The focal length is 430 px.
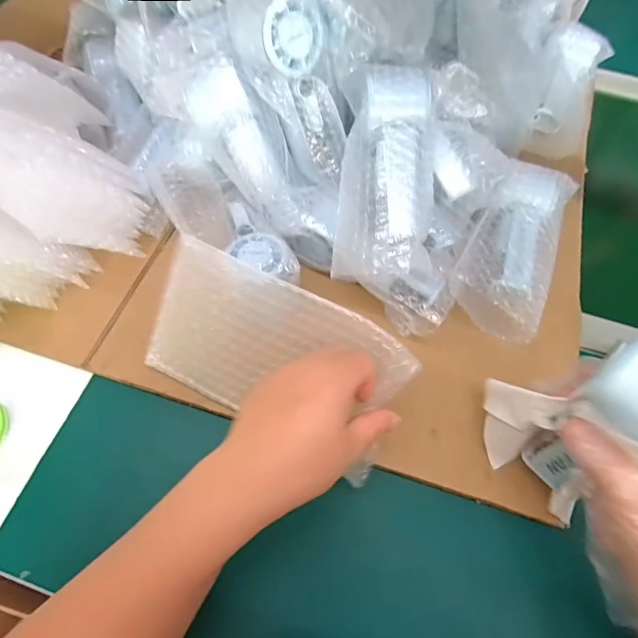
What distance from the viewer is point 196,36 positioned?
0.399 metres

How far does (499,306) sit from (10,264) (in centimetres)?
42.6

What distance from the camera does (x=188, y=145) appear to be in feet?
1.466

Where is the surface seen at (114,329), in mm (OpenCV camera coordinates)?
(-197, 11, 417)

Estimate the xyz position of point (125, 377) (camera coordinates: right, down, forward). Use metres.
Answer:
(-0.178, 0.054, 0.395)

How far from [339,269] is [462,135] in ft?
0.593

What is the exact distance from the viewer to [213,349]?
1.169 ft

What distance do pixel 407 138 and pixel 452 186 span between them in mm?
83

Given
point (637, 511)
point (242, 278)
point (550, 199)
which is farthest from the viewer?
point (550, 199)

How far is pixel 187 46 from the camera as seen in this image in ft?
1.324

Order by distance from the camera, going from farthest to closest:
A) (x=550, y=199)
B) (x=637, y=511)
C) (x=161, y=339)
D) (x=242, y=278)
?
(x=550, y=199)
(x=161, y=339)
(x=242, y=278)
(x=637, y=511)

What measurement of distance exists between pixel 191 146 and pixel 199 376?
0.239 meters

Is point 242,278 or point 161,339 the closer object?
point 242,278

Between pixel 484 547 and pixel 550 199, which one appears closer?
pixel 484 547

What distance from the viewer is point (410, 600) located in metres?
0.344

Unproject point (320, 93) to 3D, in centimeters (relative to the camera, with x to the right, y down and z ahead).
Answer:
(0.1, -19.8, 38.1)

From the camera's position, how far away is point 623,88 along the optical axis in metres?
0.657

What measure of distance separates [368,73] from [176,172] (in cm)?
20.5

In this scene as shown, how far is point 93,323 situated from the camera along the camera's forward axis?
42.1 cm

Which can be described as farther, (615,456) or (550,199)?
(550,199)

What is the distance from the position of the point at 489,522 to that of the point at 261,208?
0.346 metres

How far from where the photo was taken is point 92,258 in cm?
43.8

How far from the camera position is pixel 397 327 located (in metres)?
0.405
